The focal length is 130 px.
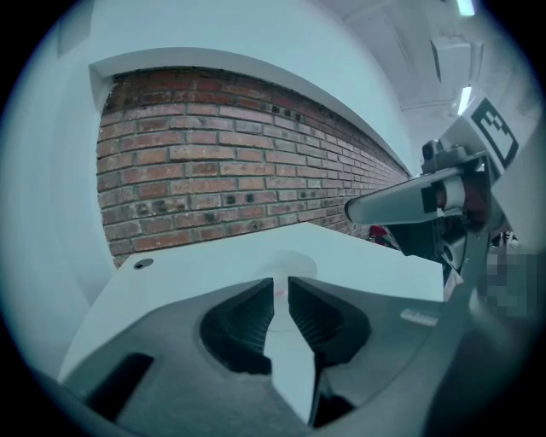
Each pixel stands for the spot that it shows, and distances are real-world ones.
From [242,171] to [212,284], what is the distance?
1.318ft

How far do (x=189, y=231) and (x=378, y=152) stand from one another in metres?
1.825

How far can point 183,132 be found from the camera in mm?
344

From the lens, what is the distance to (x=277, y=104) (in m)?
0.491

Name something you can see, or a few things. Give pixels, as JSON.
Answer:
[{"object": "cup", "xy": [292, 261]}]

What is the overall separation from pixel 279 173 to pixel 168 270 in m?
0.542

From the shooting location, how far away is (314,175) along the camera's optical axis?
0.674m

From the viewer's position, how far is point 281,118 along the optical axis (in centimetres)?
51.7

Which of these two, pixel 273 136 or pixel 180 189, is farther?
pixel 273 136

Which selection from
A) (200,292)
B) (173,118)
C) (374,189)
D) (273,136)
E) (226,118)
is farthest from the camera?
(374,189)

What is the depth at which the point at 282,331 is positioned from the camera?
0.152m

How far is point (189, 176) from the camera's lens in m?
0.387

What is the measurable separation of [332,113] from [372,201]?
37.17 inches

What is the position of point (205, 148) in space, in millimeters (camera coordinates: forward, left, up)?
(394, 250, 249)

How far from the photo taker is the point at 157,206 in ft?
1.137

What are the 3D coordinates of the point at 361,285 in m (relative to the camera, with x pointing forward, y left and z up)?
(0.226, -0.183, -0.144)

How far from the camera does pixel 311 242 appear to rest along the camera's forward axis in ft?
1.446

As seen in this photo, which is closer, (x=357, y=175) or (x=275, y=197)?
(x=275, y=197)
